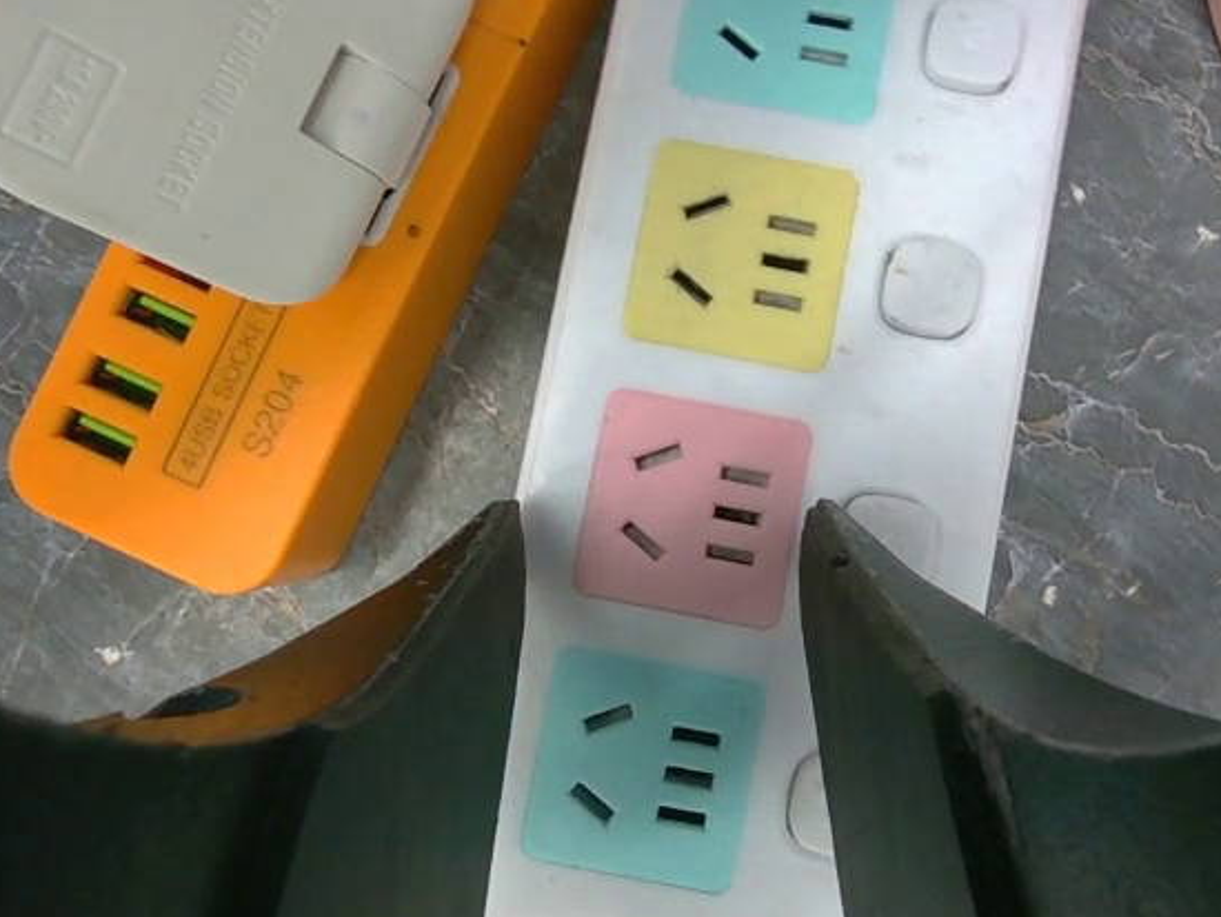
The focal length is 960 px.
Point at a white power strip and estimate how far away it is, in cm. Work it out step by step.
Position in the image: (784, 365)
Opposite edges: (544, 365), (1008, 443)
Size in the image = sqrt((1008 - 544)^2 + (443 - 365)^2) = 471 px
True size: about 7.6 cm
Distance from the camera = focal length * true size / size in the image = 960 * 7.6 / 471 = 15.5 cm
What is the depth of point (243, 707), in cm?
7.2
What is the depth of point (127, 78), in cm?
12.0
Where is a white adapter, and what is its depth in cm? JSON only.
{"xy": [203, 29], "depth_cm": 12.4}
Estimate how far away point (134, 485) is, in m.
0.154
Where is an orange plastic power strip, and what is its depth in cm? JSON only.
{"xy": [209, 429], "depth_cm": 15.4}
